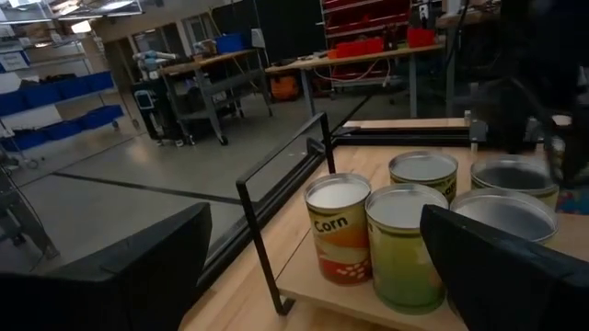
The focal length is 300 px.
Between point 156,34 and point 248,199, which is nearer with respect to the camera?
point 248,199

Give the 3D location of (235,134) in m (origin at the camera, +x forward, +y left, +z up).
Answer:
(3.886, 0.798, 0.439)

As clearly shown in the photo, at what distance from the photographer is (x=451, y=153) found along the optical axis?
24.19 inches

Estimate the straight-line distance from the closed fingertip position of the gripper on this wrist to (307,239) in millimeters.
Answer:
288

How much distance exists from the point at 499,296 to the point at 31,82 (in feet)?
18.63

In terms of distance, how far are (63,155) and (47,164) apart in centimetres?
23.1

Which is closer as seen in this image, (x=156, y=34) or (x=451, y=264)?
(x=451, y=264)

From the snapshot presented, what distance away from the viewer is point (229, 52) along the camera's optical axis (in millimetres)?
3799

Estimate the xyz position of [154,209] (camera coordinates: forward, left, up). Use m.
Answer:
(2.488, 1.193, -0.343)

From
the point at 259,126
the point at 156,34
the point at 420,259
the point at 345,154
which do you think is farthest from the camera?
the point at 156,34

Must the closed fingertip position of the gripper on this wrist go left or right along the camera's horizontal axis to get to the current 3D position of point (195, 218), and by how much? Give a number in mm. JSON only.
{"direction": "left", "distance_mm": 41}

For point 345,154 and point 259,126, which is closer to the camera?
point 345,154

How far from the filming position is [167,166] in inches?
131.33

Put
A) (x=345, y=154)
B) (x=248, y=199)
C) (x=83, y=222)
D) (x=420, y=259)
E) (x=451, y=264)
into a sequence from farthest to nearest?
(x=83, y=222) → (x=345, y=154) → (x=248, y=199) → (x=420, y=259) → (x=451, y=264)

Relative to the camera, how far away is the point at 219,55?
11.924 ft

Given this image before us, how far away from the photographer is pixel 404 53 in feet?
8.68

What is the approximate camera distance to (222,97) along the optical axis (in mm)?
3959

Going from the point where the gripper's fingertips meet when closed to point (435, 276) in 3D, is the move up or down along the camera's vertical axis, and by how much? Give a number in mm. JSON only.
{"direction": "down", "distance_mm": 72}

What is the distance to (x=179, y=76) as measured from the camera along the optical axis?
3.75 metres

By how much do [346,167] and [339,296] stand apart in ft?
1.24

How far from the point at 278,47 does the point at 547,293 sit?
4.26m

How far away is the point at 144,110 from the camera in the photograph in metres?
4.00

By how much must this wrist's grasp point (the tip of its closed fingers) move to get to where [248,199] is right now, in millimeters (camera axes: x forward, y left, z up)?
(174, 56, -10)

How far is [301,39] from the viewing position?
151.49 inches

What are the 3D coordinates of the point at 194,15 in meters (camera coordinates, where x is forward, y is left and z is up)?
(4.608, 1.585, 2.389)

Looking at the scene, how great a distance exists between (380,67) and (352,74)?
13.20 inches

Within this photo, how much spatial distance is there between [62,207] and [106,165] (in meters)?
1.06
